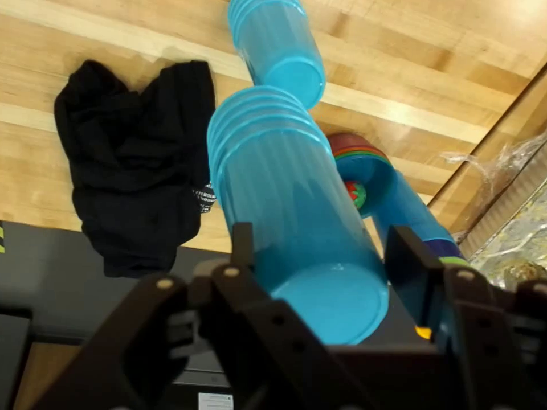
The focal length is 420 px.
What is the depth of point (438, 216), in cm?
68.6
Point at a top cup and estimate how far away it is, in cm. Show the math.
Location: (274, 43)
Edge pixels: (246, 62), (313, 39)
Span in the image = √((313 − 246)² + (62 − 39)²) = 71 px
True span ≈ 5.7 cm
Distance from the camera = focal length × true span ÷ span in the image = 420 × 5.7 ÷ 71 = 33.7 cm
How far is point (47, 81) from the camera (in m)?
0.47
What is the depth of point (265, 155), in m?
0.20
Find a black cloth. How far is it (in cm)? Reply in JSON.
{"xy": [132, 134], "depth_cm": 44.9}
